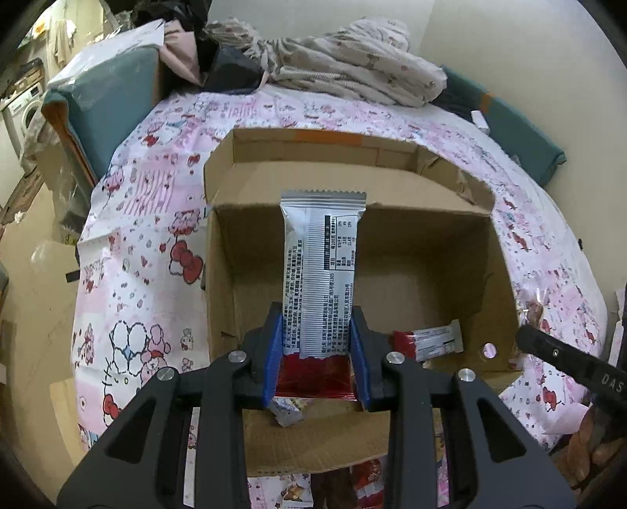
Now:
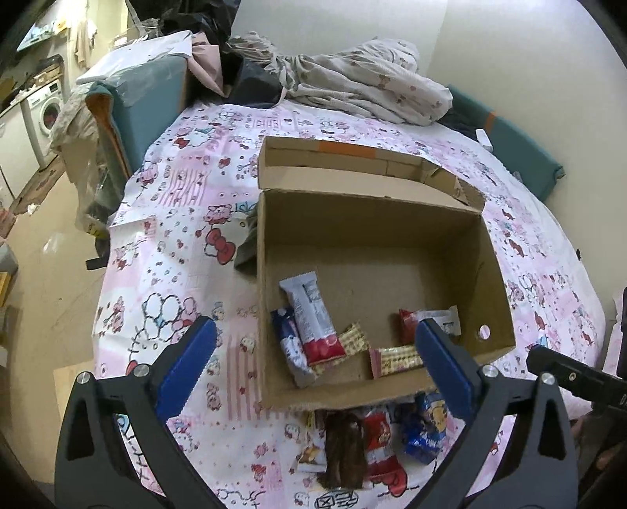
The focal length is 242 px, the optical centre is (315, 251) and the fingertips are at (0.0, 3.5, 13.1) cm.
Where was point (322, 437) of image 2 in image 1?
[306, 478]
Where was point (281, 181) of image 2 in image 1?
[246, 183]
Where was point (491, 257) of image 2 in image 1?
[502, 267]
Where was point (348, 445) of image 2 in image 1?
[335, 486]
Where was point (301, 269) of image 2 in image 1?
[274, 290]
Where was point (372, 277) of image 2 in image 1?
[361, 294]
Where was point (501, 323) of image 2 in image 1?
[509, 343]
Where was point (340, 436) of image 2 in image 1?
[326, 479]
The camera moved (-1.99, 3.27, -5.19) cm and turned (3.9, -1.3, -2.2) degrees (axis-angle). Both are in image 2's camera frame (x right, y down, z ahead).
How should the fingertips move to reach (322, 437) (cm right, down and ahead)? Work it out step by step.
In image 1: (306, 478)
Lens distortion: too large to triangulate
Depth: about 18.5 cm
Right of the camera: about 0.7 cm
Down from the camera: about 18.3 cm
Offset = (right, down, depth) - fingertips = (0.7, 18.3, 18.5) - (0.0, 3.5, 13.1) = (0.7, 14.8, 5.4) cm
Between the fingers? no
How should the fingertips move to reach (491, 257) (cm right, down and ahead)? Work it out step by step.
In image 1: (502, 267)
Lens distortion: too large to triangulate
Depth: about 25.0 cm
Right of the camera: about 22.6 cm
Down from the camera: about 0.8 cm
Offset = (right, down, depth) - fingertips = (22.6, 0.8, 25.0) - (0.0, 3.5, 13.1) = (22.6, -2.7, 11.9) cm
Between the fingers? no
